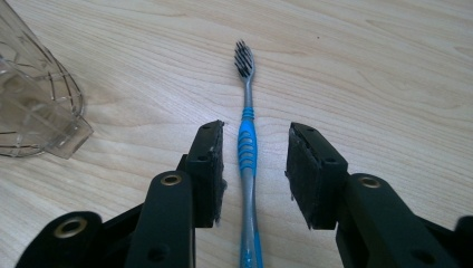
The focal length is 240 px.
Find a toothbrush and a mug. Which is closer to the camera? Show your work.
Toothbrush: pixel (247, 145), depth ≈ 15.4 cm
Mug: pixel (34, 106), depth ≈ 10.5 cm
Depths: 10.5 < 15.4
Closer to the camera: mug
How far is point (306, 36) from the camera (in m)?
0.211
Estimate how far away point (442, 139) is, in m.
0.170
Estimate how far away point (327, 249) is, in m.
0.140
